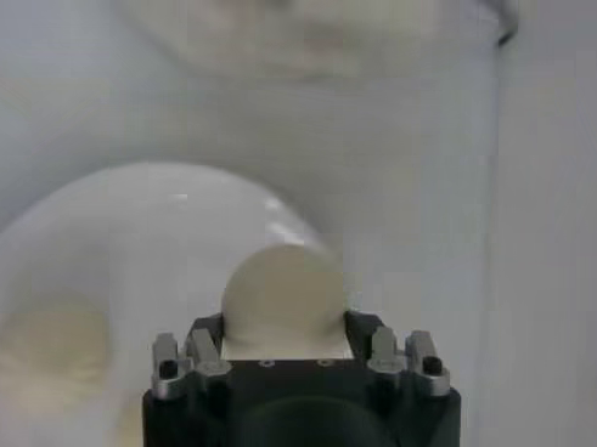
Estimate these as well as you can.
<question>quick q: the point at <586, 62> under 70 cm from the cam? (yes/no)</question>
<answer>Yes</answer>
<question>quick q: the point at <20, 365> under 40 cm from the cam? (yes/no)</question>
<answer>Yes</answer>
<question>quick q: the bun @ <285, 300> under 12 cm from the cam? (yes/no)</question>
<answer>No</answer>
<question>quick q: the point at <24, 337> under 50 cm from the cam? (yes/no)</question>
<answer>Yes</answer>
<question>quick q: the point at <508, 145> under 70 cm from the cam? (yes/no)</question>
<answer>Yes</answer>
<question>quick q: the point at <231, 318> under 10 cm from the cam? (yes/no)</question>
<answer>No</answer>
